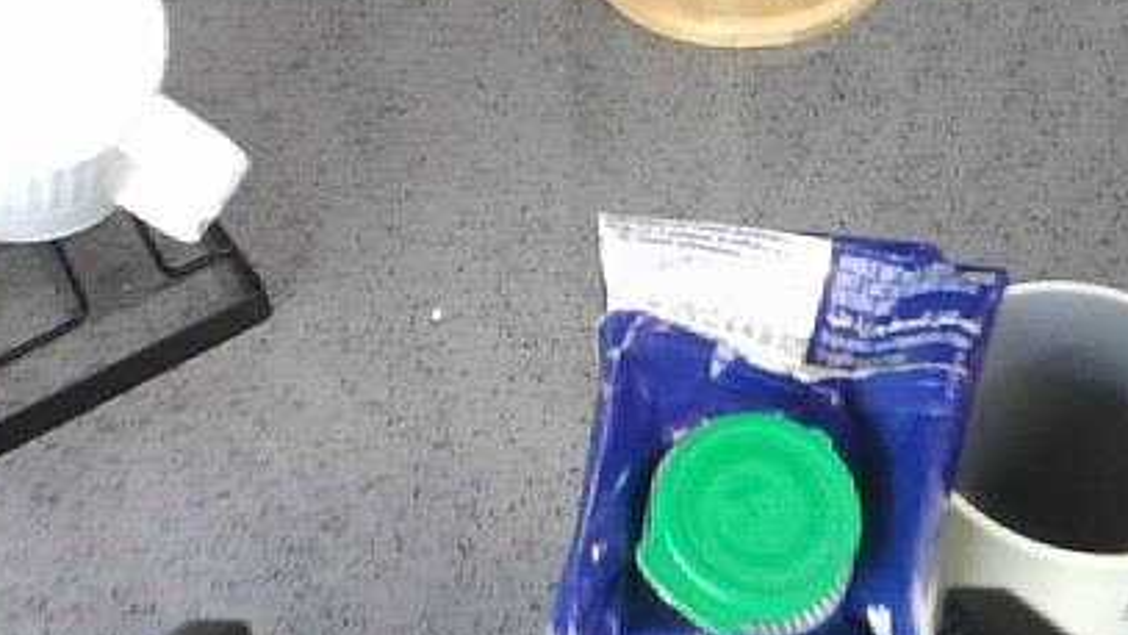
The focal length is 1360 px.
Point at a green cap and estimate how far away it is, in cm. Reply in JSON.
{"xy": [755, 514], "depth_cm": 20.3}
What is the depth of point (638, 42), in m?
0.566
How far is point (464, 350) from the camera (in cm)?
46.9
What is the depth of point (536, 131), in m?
0.537
